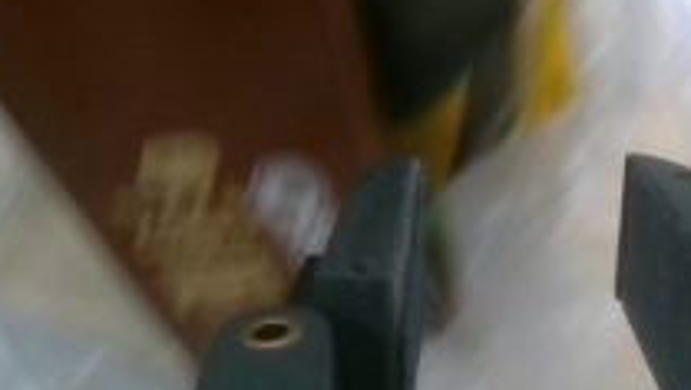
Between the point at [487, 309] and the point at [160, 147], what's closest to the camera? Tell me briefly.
The point at [160, 147], by the look of it.
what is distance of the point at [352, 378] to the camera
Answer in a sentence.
The point at [352, 378] sits about 75 millimetres away.
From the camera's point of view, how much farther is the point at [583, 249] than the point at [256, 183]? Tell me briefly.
Just about 105 millimetres.
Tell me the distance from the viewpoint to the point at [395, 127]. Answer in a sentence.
The point at [395, 127] sits about 168 millimetres away.
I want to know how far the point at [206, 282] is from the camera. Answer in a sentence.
It's roughly 177 millimetres from the lens.
